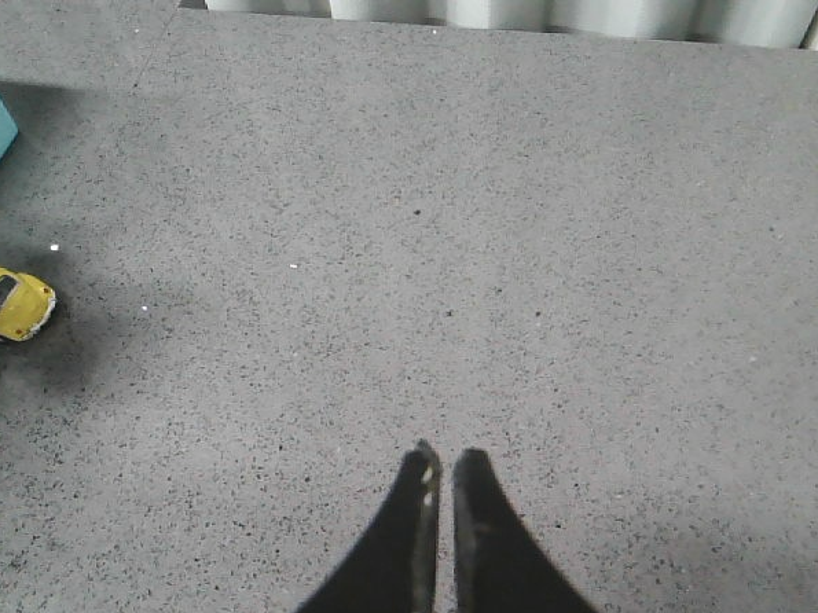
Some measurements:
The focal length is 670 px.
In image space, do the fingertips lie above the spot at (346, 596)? yes
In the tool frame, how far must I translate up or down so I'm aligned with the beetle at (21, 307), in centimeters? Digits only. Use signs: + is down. 7.8
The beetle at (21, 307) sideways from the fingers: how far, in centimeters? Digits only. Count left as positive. 26.7
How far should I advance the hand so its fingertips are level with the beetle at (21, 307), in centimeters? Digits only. 31.8
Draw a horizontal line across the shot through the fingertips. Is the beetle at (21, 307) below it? no
